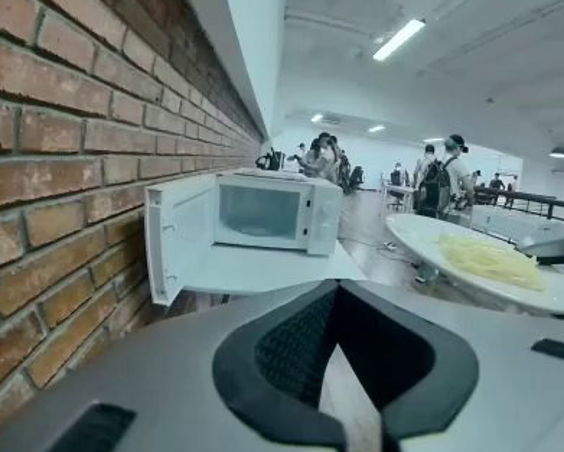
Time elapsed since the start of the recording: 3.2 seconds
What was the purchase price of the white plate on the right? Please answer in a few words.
Cannot be determined from the photo.

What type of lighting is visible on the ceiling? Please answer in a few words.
Bright, elongated white ceiling lights.

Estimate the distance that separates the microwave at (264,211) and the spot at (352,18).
2.8 metres

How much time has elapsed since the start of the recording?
The elapsed time since the start of the recording is 3.2 seconds.

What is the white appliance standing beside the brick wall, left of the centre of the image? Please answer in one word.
Microwave

